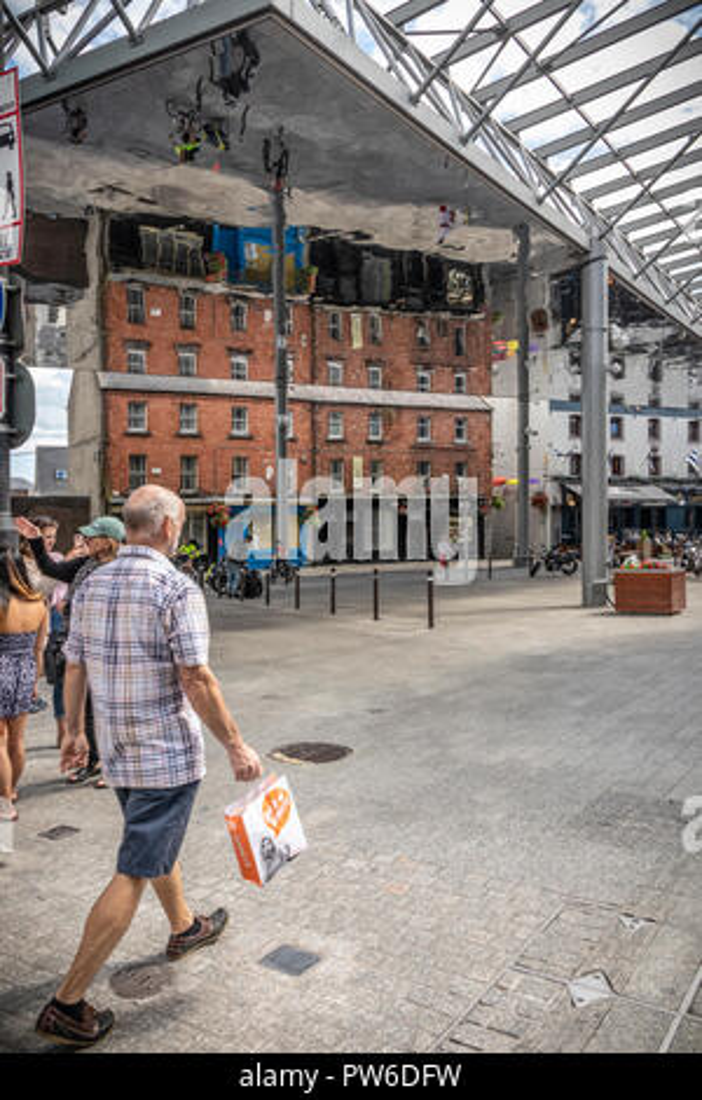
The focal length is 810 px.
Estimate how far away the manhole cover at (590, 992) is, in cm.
329.3
